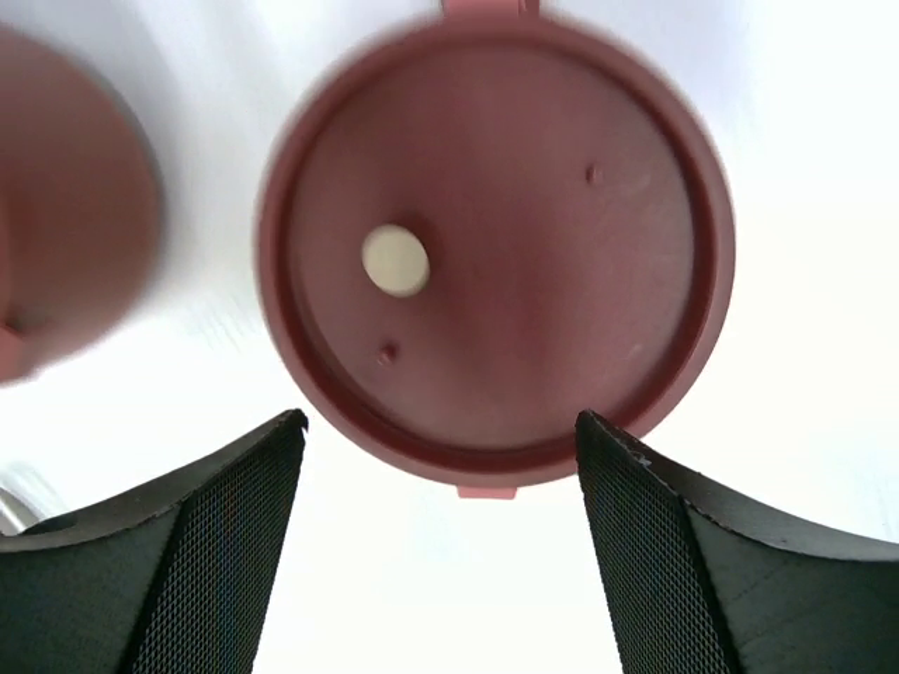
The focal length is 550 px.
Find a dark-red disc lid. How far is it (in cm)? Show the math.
Pixel: (554, 181)
Endpoints: (286, 362), (702, 134)
Span in the image = √((702 - 286)² + (362 - 134)²) = 474 px
Real span ≈ 14.6 cm
Distance = focal length · real span / span in the image = 550 · 14.6 / 474 = 16.9 cm
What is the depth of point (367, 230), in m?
0.18
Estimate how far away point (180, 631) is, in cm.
8.0
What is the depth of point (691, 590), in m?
0.08
